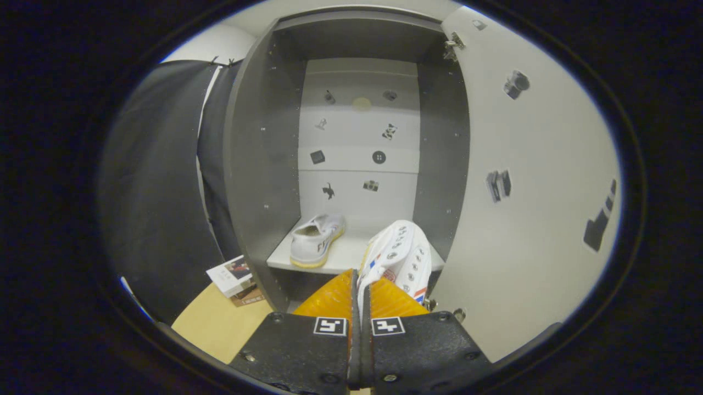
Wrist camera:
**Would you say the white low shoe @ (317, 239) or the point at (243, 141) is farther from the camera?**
The white low shoe @ (317, 239) is farther.

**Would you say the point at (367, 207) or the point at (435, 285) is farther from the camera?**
The point at (367, 207) is farther.

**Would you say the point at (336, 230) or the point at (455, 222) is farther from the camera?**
The point at (336, 230) is farther.

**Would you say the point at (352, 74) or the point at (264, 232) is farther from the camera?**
The point at (352, 74) is farther.

